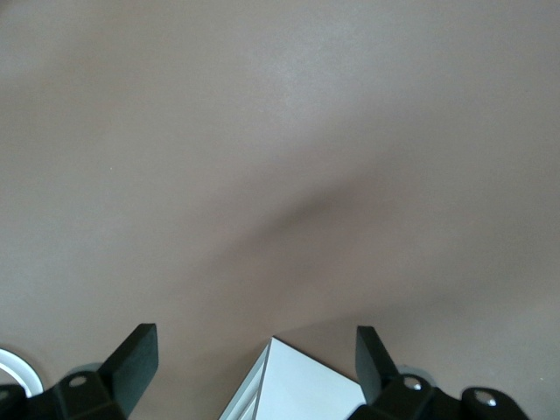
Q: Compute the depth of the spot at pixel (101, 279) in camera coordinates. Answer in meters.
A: The depth is 0.511 metres.
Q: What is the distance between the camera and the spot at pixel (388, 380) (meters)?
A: About 0.111 metres from the camera.
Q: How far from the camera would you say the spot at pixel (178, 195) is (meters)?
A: Estimated at 0.459 metres.
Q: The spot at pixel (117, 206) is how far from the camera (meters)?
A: Around 0.472 metres.
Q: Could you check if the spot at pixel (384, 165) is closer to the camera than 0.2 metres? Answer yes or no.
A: no
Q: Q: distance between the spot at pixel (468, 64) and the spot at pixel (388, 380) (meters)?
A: Just about 0.387 metres.
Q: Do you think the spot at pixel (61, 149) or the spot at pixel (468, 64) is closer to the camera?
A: The spot at pixel (468, 64), by the look of it.
